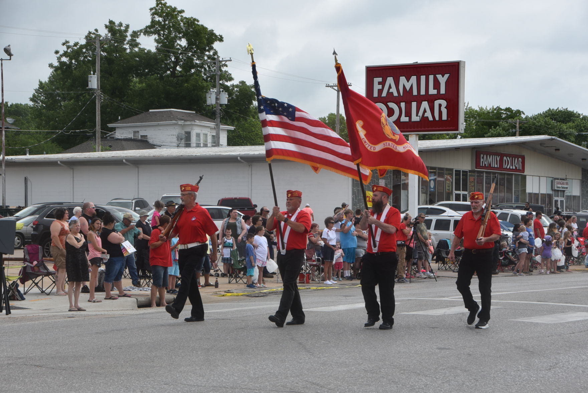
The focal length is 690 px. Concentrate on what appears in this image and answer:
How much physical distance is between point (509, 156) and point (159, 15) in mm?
42558

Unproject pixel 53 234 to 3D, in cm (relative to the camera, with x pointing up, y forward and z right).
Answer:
(-73, 1320, -459)

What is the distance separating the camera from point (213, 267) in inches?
683

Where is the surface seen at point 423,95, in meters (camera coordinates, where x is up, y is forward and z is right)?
(3.58, 24.44, 4.59)

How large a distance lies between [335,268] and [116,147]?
48.8 meters

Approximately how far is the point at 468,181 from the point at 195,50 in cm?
3946

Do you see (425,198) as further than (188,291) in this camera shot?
Yes

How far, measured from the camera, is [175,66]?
72000mm

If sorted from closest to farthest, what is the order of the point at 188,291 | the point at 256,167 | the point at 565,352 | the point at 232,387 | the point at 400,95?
the point at 232,387 → the point at 565,352 → the point at 188,291 → the point at 400,95 → the point at 256,167

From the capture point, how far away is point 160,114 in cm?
6631

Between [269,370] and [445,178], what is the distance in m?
34.1

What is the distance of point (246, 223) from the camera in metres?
19.1

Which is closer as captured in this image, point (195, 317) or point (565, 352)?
point (565, 352)

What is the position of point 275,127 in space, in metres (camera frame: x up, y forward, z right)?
(1.11, 11.13, -0.30)

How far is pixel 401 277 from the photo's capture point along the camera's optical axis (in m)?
19.1

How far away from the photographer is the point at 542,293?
14344 mm

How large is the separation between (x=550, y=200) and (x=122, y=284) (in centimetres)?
4046

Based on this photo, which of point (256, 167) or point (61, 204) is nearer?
point (61, 204)

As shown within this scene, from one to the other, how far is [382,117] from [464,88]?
43.1 ft

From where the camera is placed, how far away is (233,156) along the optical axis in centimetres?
3512

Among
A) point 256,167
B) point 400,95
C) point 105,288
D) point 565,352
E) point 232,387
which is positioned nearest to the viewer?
point 232,387

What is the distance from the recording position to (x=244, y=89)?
71.4 metres

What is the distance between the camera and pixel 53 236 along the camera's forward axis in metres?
13.2
